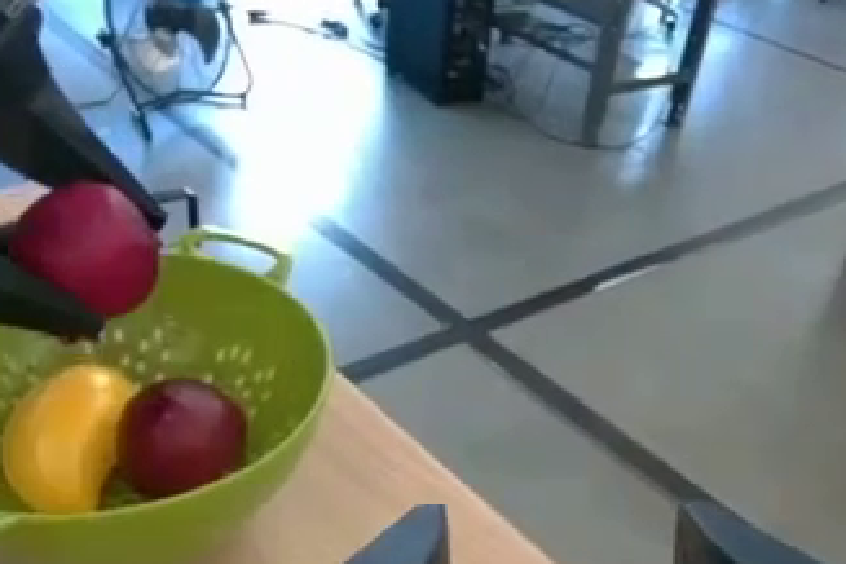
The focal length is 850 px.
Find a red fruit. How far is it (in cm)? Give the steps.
Pixel: (187, 433)
Edges: (120, 432), (243, 448)
Size in the image = sqrt((243 - 120)^2 + (448 - 432)^2) = 124 px
Real size: about 4.3 cm
Depth = focal length * real size / size in the image = 850 * 4.3 / 124 = 29.5 cm
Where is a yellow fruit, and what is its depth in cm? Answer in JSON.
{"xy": [68, 438], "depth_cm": 29.8}
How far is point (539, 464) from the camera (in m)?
1.919
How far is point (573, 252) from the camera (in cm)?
270.1
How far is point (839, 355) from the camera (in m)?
2.420
